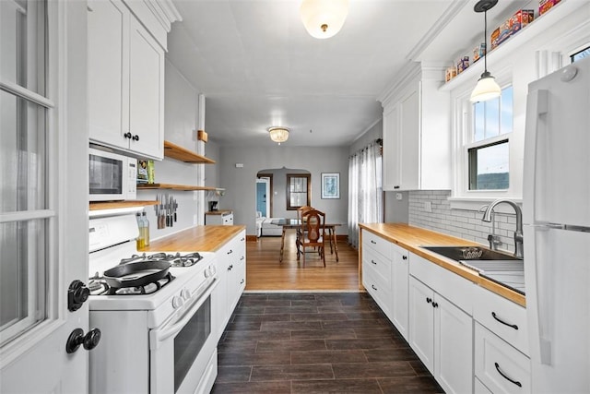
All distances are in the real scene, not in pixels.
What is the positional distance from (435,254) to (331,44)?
6.20 ft

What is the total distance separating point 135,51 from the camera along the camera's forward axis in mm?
1554

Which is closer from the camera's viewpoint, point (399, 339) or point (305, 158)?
point (399, 339)

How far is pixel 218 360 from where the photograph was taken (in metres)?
2.02

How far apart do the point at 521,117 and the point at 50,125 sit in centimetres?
235

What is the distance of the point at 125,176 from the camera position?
1.43 metres

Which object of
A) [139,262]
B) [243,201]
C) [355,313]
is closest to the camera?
[139,262]

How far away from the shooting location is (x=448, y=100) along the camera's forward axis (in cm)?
254

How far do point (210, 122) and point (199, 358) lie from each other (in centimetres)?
428

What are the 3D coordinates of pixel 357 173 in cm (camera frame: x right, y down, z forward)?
(146, -56, 617)

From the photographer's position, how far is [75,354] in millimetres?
762

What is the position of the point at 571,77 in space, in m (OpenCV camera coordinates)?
(0.82, -0.35, 0.78)

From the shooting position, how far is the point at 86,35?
82cm

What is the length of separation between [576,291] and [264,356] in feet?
6.34

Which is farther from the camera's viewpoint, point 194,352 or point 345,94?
point 345,94

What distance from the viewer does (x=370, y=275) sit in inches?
122

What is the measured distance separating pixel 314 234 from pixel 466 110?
311cm

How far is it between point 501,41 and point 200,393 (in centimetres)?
286

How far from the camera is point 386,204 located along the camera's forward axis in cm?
449

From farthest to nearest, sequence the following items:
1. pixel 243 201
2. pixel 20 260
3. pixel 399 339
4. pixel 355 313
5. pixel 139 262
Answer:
pixel 243 201
pixel 355 313
pixel 399 339
pixel 139 262
pixel 20 260

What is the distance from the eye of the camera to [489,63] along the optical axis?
6.30 feet

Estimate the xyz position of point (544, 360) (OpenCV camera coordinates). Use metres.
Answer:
(0.83, 0.55, 0.88)

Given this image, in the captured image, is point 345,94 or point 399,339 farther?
point 345,94
